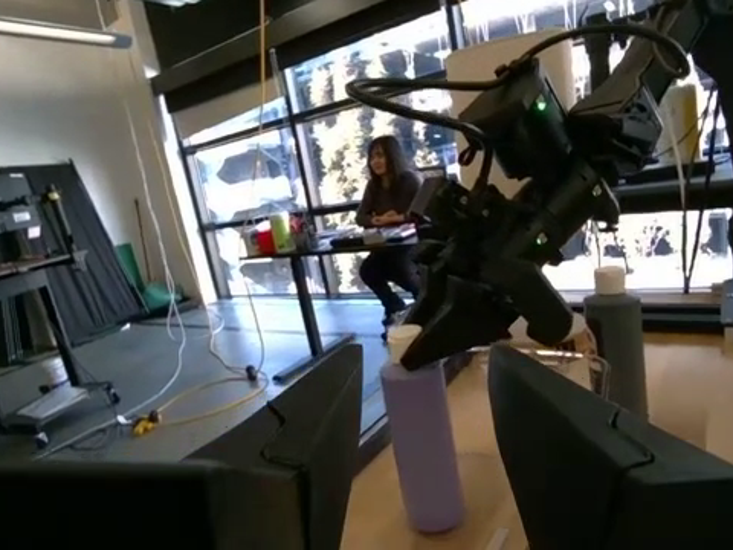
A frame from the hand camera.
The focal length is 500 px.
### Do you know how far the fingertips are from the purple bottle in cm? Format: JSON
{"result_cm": 29.1}

